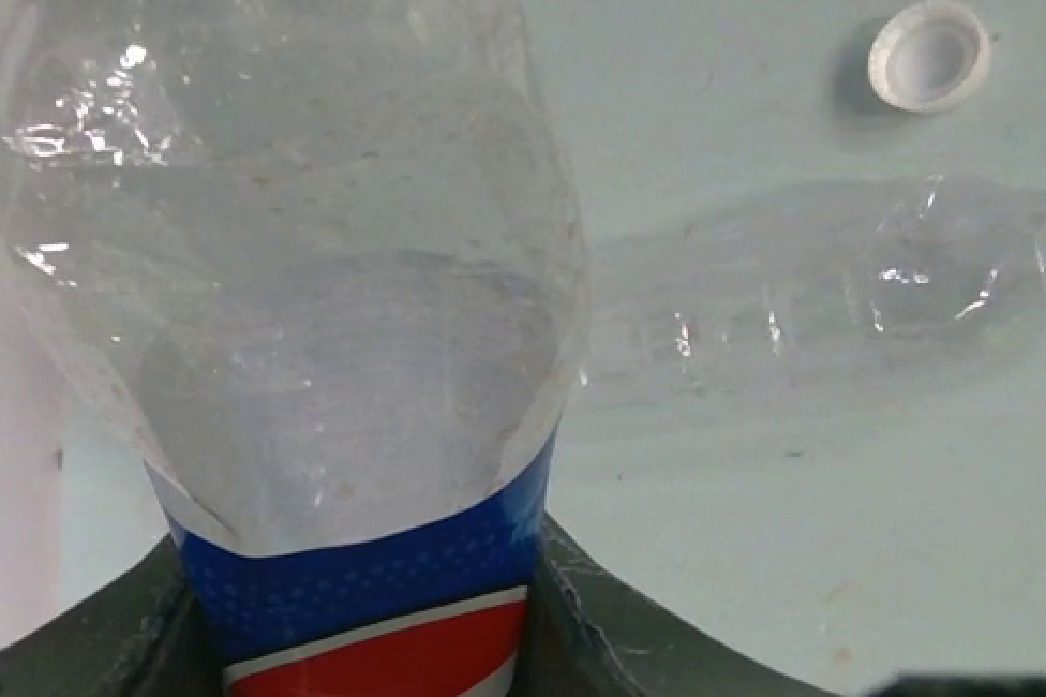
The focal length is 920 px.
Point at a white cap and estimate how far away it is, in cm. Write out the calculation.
Location: (933, 46)
Opposite edges: (891, 19), (967, 95)
Apparent size = √((967 - 891)² + (95 - 19)²) = 107 px
Actual size ≈ 3.3 cm
Distance from the camera = focal length × actual size / apparent size = 920 × 3.3 / 107 = 28.4 cm
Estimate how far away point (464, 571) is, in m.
0.096
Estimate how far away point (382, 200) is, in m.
0.078
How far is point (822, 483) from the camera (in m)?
0.310
